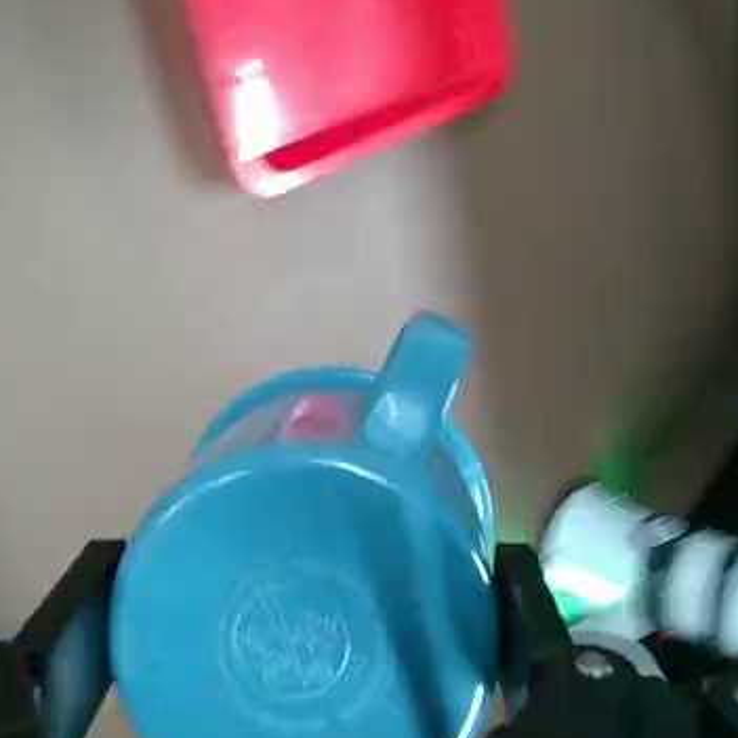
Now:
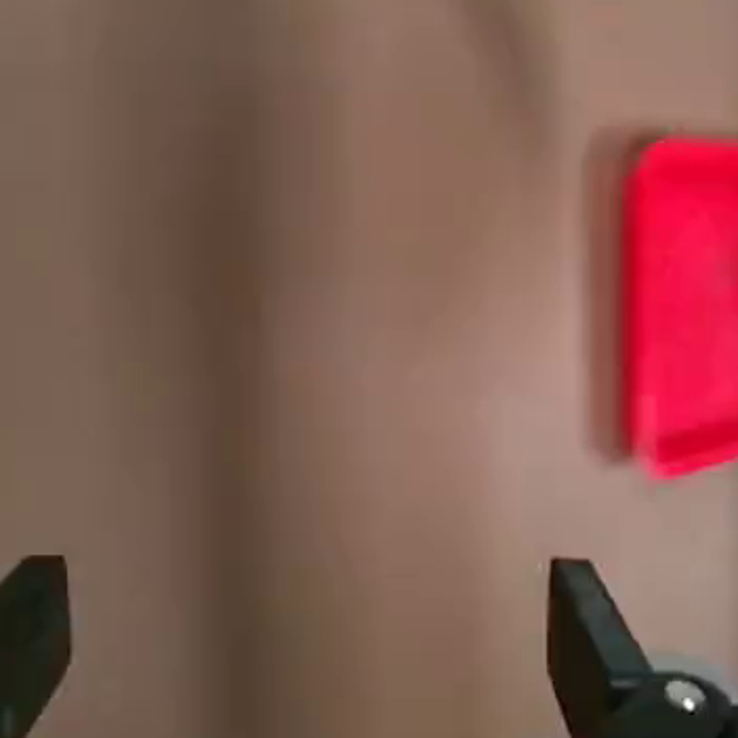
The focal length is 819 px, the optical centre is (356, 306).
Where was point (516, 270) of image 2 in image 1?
out of view
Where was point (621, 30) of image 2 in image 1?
out of view
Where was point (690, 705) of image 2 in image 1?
on the gripper
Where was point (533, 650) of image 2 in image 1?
[154, 398]
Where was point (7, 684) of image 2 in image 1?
on the gripper
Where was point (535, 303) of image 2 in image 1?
[38, 5]
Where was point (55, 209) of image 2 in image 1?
out of view
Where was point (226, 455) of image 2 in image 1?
out of view
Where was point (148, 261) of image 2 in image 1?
out of view
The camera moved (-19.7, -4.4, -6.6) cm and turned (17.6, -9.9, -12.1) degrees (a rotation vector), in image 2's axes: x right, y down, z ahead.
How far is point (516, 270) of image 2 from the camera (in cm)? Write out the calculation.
In image 1: out of view, so can't triangulate
Estimated depth ~ 56.4 cm
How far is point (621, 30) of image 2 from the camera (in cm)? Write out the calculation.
In image 1: out of view, so can't triangulate
Estimated depth ~ 62.4 cm
